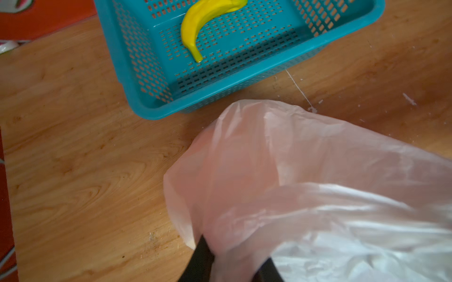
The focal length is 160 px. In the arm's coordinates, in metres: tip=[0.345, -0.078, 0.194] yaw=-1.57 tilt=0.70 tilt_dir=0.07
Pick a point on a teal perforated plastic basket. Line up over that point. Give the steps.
Teal perforated plastic basket: at (258, 40)
Where the gripper would land: (228, 227)
Gap right in the image: about 0.052 m
Gap up in the image: about 0.271 m
Image right, in the arm's axes = (cos(yaw), sin(yaw)) = (cos(-1.57), sin(-1.57)) = (0.001, -1.000)
Image up, in the arm's axes = (-sin(yaw), cos(yaw)) = (1.000, 0.001)
Move = gap right * image right + gap up * image up = 0.052 * (0.001, -1.000) + 0.271 * (1.000, 0.001) = (0.271, -0.052) m
New position = tip + move = (0.345, -0.078) + (0.271, -0.052) = (0.616, -0.130) m
Distance to move = sqrt(0.271^2 + (-0.052)^2) = 0.276 m
Lined up already (within 0.02 m)? 0.276 >= 0.02, so no
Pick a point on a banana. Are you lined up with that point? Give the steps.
Banana: at (206, 10)
Where the gripper would land: (228, 227)
Gap right in the image: about -0.046 m
Gap up in the image: about 0.310 m
Image right, in the arm's axes = (cos(yaw), sin(yaw)) = (cos(-1.57), sin(-1.57)) = (0.001, -1.000)
Image up, in the arm's axes = (-sin(yaw), cos(yaw)) = (1.000, 0.001)
Move = gap right * image right + gap up * image up = -0.046 * (0.001, -1.000) + 0.310 * (1.000, 0.001) = (0.310, 0.046) m
New position = tip + move = (0.345, -0.078) + (0.310, 0.046) = (0.655, -0.032) m
Distance to move = sqrt(0.310^2 + 0.046^2) = 0.313 m
Lined up (within 0.02 m)? 0.313 >= 0.02, so no
